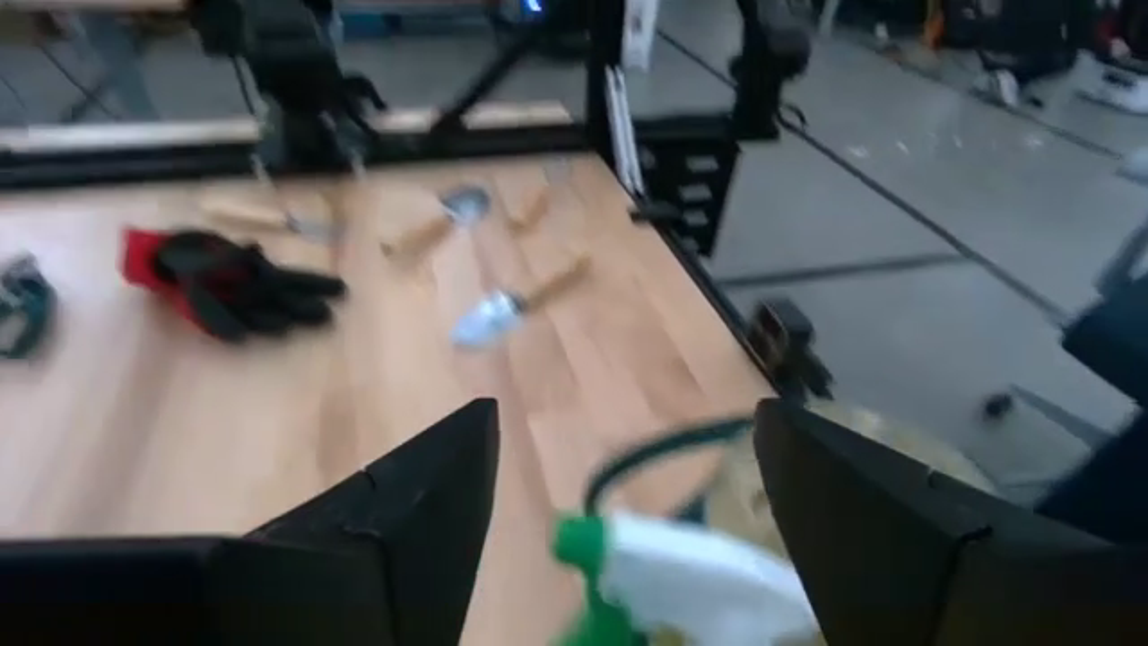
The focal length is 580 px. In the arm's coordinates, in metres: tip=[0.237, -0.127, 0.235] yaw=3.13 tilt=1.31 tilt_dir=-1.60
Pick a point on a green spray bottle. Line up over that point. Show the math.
Green spray bottle: at (673, 575)
Going straight down, the gripper lands: below the picture
Gap right in the picture ≈ 0.020 m
Gap up in the picture ≈ 0.009 m
Picture right, in the arm's axes = (cos(yaw), sin(yaw)) = (cos(3.13), sin(3.13)) = (-1.000, 0.012)
Picture up, in the arm's axes = (-sin(yaw), cos(yaw)) = (-0.012, -1.000)
Move = gap right × picture right + gap up × picture up = 0.020 × (-1.000, 0.012) + 0.009 × (-0.012, -1.000) = (-0.020, -0.009) m
New position = tip + move = (0.237, -0.127) + (-0.020, -0.009) = (0.217, -0.136) m
Length of the move = √((-0.020)² + (-0.009)²) = 0.022 m
Lined up before moving (within 0.02 m)? 0.022 ≥ 0.02, so no
